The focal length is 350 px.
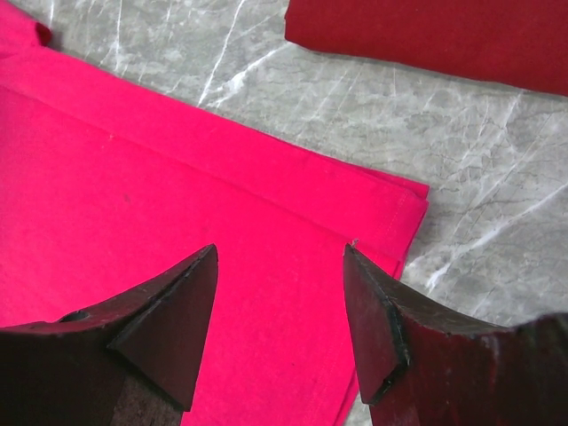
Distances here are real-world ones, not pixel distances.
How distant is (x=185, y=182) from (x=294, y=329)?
6.09 inches

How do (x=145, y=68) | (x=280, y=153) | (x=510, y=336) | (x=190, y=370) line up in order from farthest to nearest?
(x=145, y=68)
(x=280, y=153)
(x=190, y=370)
(x=510, y=336)

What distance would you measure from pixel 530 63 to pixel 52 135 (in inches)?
17.12

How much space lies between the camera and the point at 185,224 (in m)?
0.305

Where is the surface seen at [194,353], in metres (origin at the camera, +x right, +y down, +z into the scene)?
(-0.032, 0.047, 0.114)

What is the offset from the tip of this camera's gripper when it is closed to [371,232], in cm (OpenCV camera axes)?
(5.9, -0.4, 8.5)

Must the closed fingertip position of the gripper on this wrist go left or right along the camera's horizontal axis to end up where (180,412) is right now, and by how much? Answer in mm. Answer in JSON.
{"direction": "left", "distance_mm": 27}

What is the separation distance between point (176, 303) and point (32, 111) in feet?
1.372

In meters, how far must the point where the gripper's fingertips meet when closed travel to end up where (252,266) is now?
0.134

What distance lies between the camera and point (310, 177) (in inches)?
10.20

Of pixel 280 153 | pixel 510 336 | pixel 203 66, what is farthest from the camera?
pixel 203 66

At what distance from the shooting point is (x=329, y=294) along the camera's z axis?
254 millimetres

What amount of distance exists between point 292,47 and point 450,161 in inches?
5.83

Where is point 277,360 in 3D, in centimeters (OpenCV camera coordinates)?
(-1.1, 11.5, 26.8)

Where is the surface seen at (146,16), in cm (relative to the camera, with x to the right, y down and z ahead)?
(-13.9, -18.8, 33.3)

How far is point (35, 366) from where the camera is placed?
0.049 metres

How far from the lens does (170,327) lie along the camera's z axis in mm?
93

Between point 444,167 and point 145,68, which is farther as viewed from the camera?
point 145,68

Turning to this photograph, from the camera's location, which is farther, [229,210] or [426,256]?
[229,210]

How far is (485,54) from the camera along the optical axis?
202 millimetres

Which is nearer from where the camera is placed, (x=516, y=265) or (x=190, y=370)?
(x=190, y=370)

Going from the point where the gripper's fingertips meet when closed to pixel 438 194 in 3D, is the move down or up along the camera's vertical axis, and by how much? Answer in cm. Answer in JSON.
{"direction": "up", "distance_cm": 2.9}

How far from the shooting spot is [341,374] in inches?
9.78

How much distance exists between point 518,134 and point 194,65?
0.260m

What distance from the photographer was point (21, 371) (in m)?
0.047

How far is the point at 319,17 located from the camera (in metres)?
0.240
